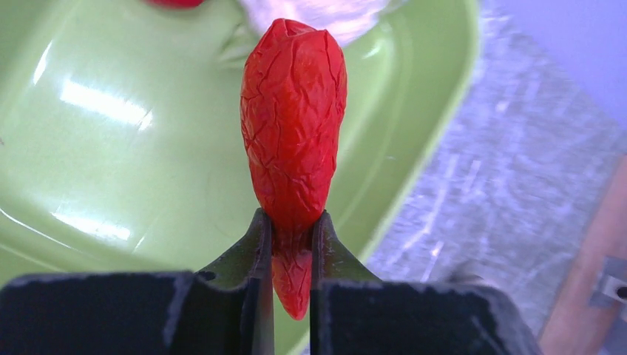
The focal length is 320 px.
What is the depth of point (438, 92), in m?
0.260
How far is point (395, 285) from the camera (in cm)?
3.3
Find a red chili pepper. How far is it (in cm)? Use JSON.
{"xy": [293, 100], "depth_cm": 9.1}
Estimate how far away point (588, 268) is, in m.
0.561
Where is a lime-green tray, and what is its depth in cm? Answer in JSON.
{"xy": [127, 196], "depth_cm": 24.1}
